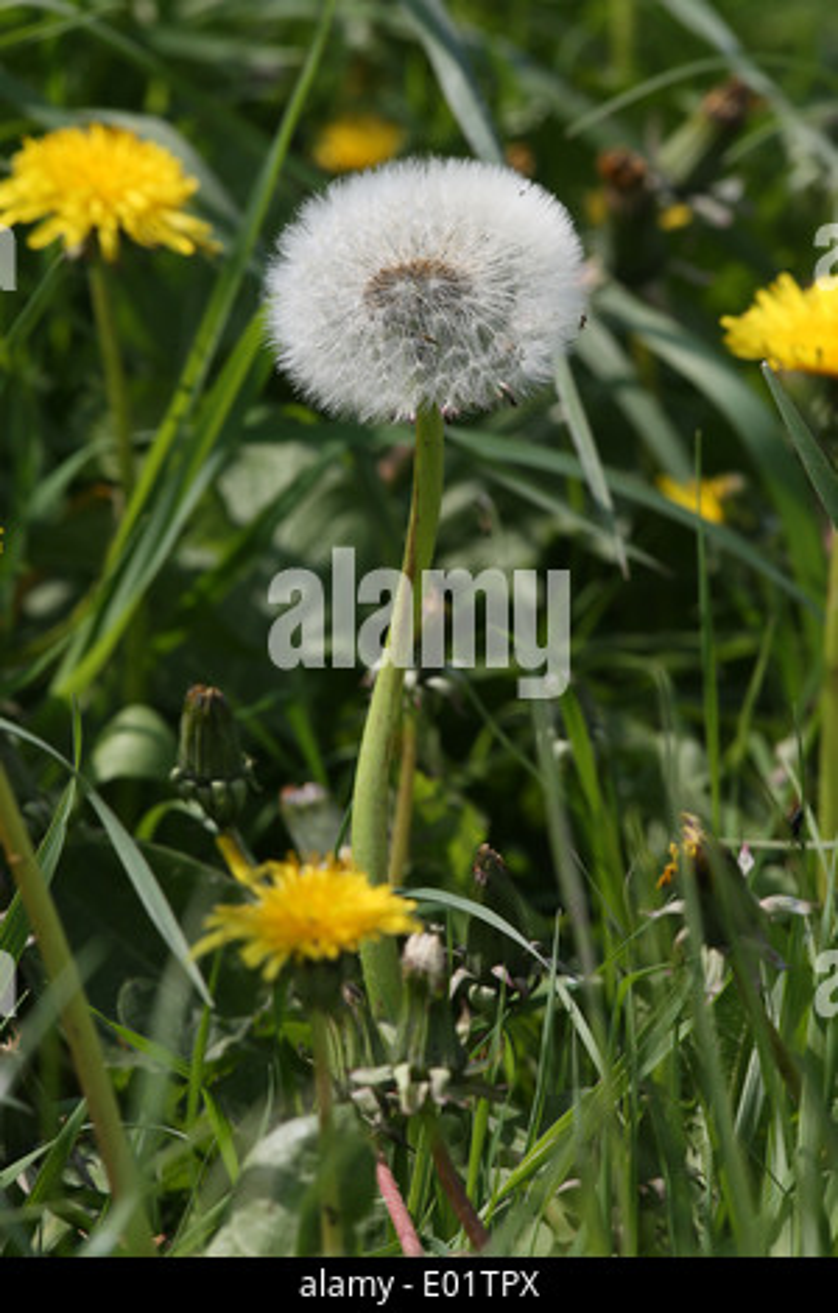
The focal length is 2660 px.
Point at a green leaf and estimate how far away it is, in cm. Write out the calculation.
Pixel: (587, 453)
Edge pixels: (560, 361), (627, 574)
Span in pixels = √((627 - 560)² + (574 - 361)²) = 223 px
Actual span ≈ 4.2 cm
Distance = focal length × actual span / span in pixels = 2660 × 4.2 / 223 = 50.1 cm
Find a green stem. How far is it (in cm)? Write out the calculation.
Pixel: (392, 705)
Edge pixels: (375, 1012), (425, 414)
Span in pixels = √((425 - 375)² + (1012 - 414)²) = 600 px
Actual span ≈ 9.6 cm
Distance = focal length × actual span / span in pixels = 2660 × 9.6 / 600 = 42.6 cm
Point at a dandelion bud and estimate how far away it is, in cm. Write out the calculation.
Pixel: (210, 758)
Edge pixels: (199, 685), (222, 828)
Span in pixels = √((222 - 199)² + (828 - 685)²) = 145 px
Actual span ≈ 2.5 cm
Distance = focal length × actual span / span in pixels = 2660 × 2.5 / 145 = 45.9 cm
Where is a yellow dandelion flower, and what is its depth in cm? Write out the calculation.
Pixel: (308, 914)
Edge pixels: (208, 926), (414, 903)
Span in pixels = √((414 - 208)² + (926 - 903)²) = 207 px
Actual span ≈ 2.9 cm
Distance = focal length × actual span / span in pixels = 2660 × 2.9 / 207 = 37.3 cm
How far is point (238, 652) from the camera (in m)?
0.62
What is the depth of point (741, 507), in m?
0.68
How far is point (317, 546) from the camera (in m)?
0.66
